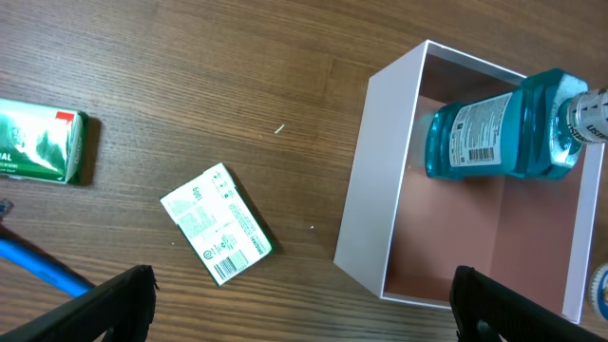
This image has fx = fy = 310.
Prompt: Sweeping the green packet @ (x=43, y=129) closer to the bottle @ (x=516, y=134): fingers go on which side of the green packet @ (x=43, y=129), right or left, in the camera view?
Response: Left

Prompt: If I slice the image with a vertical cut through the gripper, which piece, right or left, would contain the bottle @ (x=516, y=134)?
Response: Right

